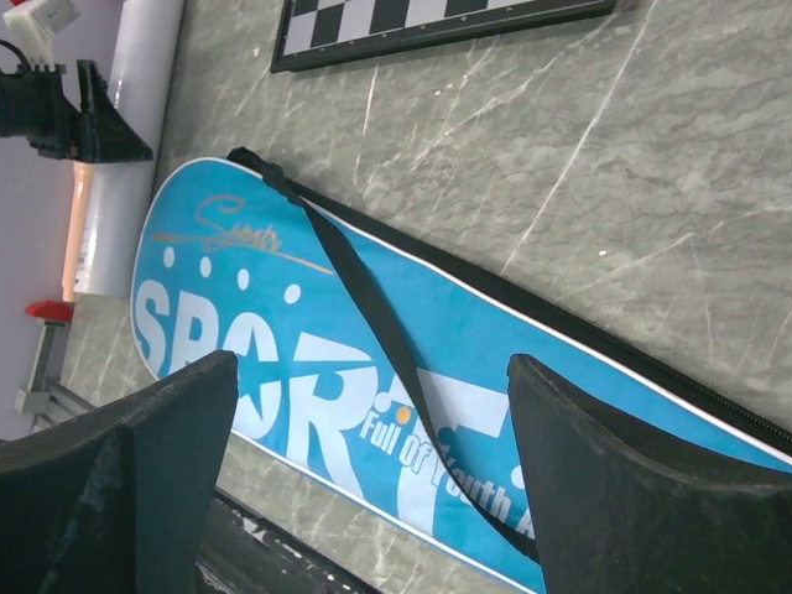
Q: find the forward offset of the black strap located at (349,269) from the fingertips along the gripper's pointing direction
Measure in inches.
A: 7.2
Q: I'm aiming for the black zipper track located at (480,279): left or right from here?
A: right
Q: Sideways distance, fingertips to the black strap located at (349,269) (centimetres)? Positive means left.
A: +2.5
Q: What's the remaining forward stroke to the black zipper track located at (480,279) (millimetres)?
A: 143
